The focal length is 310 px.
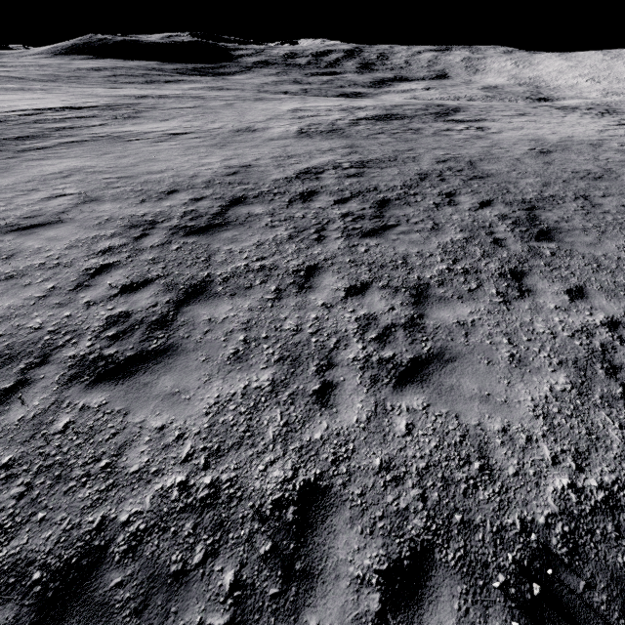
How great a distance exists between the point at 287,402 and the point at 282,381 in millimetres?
340

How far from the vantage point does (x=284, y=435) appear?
146 inches

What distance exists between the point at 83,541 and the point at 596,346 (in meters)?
7.01

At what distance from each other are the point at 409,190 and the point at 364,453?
8.38m

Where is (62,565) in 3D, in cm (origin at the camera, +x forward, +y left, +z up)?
(281, 224, -228)

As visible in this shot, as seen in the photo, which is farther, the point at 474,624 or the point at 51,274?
the point at 51,274

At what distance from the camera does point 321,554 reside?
2.89m

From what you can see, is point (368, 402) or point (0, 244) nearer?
point (368, 402)

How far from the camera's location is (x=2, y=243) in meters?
6.91

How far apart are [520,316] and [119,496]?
20.3ft

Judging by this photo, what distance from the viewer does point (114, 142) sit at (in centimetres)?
1420

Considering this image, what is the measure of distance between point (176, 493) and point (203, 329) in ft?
7.87

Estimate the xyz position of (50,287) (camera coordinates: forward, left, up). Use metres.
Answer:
(5.75, 4.82, 0.46)

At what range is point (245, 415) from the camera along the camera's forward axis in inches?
153

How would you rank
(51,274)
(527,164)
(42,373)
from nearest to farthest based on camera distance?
(42,373) < (51,274) < (527,164)

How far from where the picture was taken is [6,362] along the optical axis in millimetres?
4461

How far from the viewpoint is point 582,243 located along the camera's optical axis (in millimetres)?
7273

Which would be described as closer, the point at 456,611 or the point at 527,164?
the point at 456,611

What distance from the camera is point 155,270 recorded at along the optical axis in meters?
6.17

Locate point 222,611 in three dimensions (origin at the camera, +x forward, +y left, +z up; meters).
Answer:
(2.62, 0.76, -2.51)

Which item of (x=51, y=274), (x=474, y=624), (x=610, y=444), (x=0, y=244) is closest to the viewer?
(x=474, y=624)

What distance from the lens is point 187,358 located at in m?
4.54

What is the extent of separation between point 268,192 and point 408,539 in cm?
882
